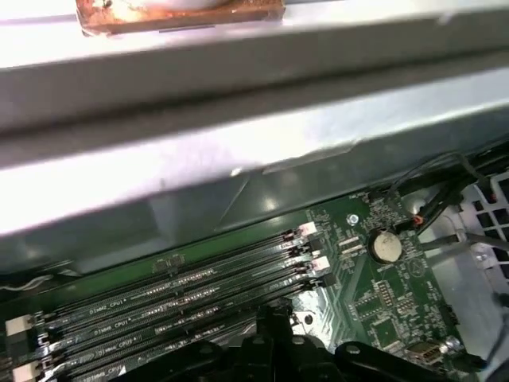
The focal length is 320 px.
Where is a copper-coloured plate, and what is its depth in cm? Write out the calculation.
Location: (119, 16)
Opposite edges: (79, 17), (280, 17)
Size in the image = 280 - 79 = 201 px
Actual size: about 15.0 cm
Depth = focal length * actual size / size in the image = 320 * 15.0 / 201 = 23.9 cm
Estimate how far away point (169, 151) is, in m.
0.04
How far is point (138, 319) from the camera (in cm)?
16.4
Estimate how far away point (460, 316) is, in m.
0.23
